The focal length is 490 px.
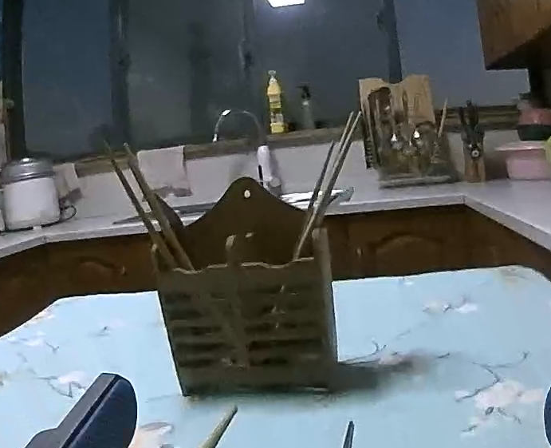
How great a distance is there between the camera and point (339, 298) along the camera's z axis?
2.166ft

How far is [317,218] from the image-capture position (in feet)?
1.361

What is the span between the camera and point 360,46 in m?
2.065

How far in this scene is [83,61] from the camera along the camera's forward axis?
2320 millimetres

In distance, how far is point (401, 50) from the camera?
202.7 cm

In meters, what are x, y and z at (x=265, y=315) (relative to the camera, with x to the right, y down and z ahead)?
(-0.009, 0.075, 0.404)

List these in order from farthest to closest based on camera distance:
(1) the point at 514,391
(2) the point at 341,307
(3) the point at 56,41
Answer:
(3) the point at 56,41, (2) the point at 341,307, (1) the point at 514,391

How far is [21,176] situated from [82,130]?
1.762 ft

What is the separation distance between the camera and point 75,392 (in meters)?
0.442

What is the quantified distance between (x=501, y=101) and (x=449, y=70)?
27.0 centimetres

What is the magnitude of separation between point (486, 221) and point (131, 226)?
3.553ft

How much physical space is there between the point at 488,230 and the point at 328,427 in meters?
0.911

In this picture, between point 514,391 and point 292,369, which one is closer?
point 514,391

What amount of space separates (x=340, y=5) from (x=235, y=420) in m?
2.073

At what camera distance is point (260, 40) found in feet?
7.039

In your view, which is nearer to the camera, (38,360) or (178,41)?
(38,360)

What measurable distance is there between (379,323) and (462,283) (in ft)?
0.583

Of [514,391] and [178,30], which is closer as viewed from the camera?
[514,391]

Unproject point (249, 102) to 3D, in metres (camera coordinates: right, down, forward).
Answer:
(-0.121, -0.543, 2.167)

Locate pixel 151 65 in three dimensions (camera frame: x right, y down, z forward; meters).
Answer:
(-0.615, -0.763, 2.262)

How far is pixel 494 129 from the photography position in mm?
1770

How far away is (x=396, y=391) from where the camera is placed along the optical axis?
37.9 centimetres

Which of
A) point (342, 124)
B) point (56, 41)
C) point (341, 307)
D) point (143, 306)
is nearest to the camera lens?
point (341, 307)
